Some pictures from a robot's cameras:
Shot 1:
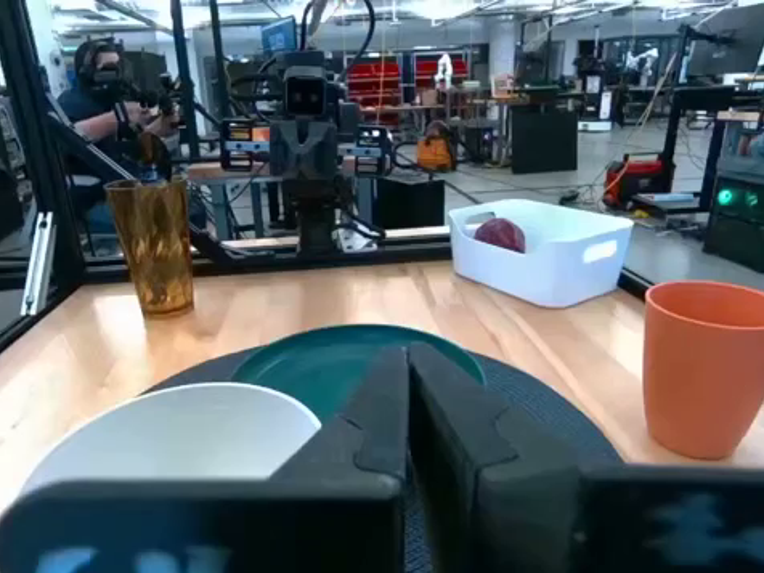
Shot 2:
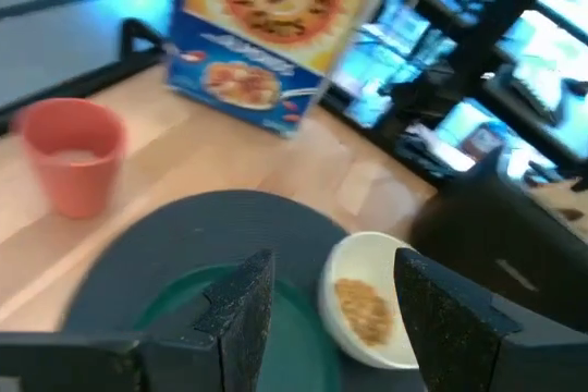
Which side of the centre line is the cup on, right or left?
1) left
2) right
1)
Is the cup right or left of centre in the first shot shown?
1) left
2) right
2)
